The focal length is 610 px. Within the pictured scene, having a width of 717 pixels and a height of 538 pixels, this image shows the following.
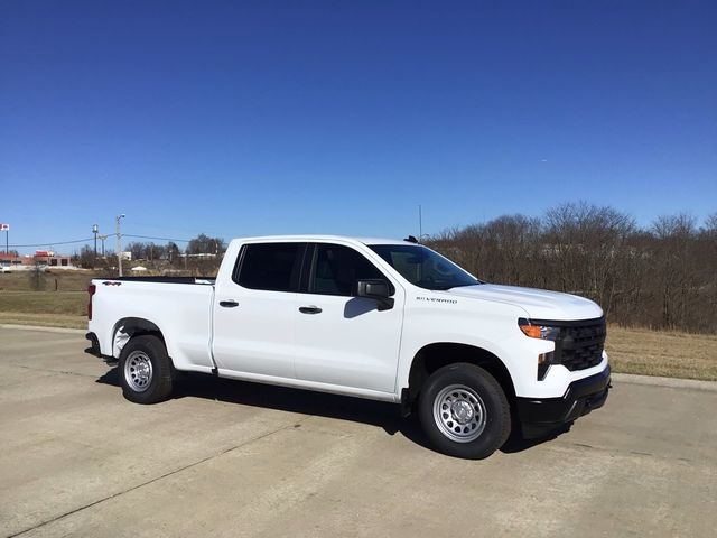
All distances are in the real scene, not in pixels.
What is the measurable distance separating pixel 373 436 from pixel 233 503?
6.33 feet

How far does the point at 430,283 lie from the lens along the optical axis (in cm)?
591

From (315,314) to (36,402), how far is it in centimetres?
387

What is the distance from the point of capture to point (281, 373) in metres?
6.28

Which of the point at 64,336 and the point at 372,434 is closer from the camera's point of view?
the point at 372,434

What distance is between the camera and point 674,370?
362 inches

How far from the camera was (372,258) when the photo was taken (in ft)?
19.6

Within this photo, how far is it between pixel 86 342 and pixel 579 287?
21834 mm

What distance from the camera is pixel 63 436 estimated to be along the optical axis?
595 centimetres

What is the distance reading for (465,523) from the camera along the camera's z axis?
158 inches

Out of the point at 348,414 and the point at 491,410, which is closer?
the point at 491,410

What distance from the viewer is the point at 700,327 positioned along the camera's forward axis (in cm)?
2558

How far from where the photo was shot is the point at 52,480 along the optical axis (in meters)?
4.79

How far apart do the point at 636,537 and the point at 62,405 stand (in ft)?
20.6

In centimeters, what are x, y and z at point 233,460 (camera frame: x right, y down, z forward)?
(-108, 165, 526)

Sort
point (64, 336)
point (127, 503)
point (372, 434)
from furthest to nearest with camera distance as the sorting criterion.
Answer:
1. point (64, 336)
2. point (372, 434)
3. point (127, 503)

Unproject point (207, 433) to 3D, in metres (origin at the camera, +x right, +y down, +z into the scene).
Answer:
(-1.50, 1.63, 6.07)

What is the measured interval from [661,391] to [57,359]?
943 cm

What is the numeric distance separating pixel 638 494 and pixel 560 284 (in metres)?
24.6

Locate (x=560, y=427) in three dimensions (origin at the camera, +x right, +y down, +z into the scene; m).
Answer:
(2.04, 1.60, 6.14)

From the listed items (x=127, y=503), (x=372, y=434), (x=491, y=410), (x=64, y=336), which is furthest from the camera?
(x=64, y=336)

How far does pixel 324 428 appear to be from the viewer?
622 centimetres
